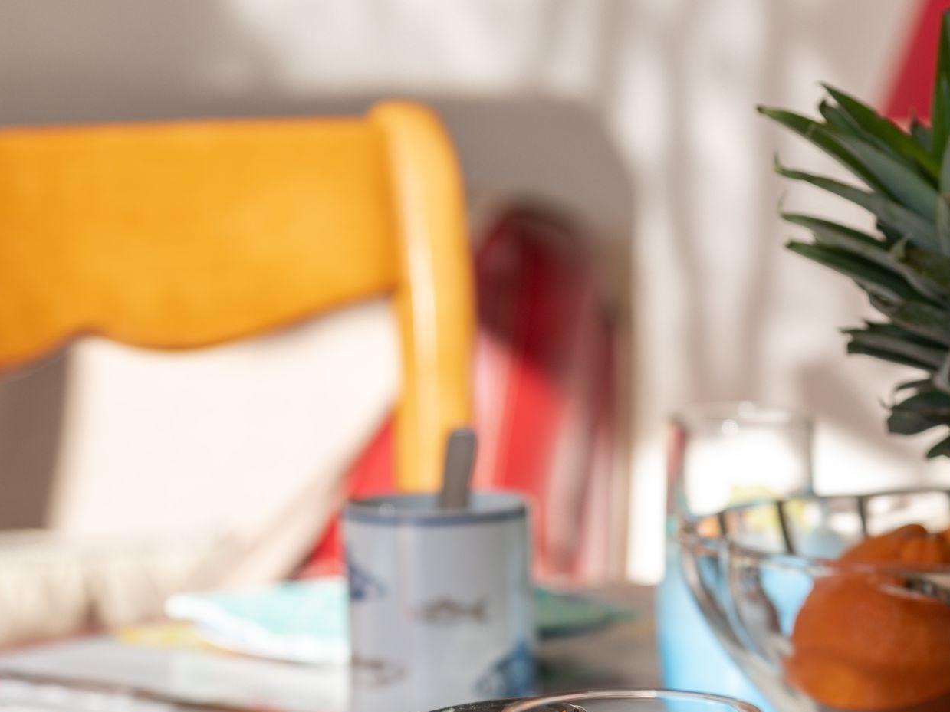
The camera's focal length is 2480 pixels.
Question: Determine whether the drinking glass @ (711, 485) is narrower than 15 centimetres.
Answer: Yep.

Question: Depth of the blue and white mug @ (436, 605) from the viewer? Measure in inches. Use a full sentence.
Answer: In camera coordinates, the blue and white mug @ (436, 605) has a depth of 39.5 inches.

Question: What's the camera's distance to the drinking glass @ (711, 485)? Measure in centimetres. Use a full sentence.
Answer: From the lens, the drinking glass @ (711, 485) is about 112.2 centimetres away.

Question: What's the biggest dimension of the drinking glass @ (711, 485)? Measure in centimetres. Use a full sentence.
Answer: The physical length of the drinking glass @ (711, 485) comes to roughly 13.2 centimetres.

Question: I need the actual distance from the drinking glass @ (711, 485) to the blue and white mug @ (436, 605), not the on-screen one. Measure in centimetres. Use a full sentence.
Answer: The estimated distance from the blue and white mug @ (436, 605) to the drinking glass @ (711, 485) is 17.7 centimetres.

